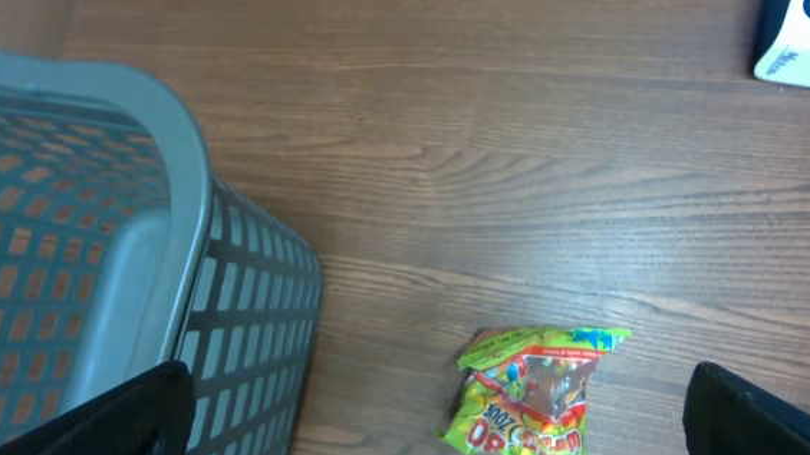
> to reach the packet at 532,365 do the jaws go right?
yes
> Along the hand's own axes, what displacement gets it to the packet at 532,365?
8.2 cm right, 20.4 cm down and 22.6 cm forward
